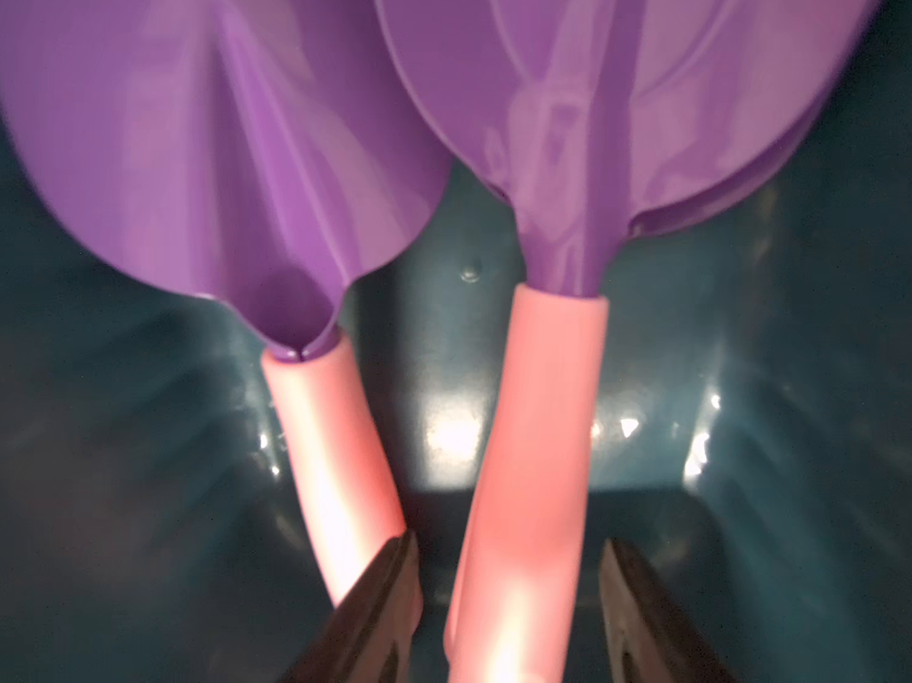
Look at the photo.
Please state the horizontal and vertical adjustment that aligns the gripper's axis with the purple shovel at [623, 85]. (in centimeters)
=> right: 1.8; up: 9.0
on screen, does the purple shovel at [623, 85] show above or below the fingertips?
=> above
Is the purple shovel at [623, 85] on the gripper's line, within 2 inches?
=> no
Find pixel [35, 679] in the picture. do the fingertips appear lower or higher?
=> higher
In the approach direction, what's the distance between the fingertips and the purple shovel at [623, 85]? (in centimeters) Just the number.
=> 1.3
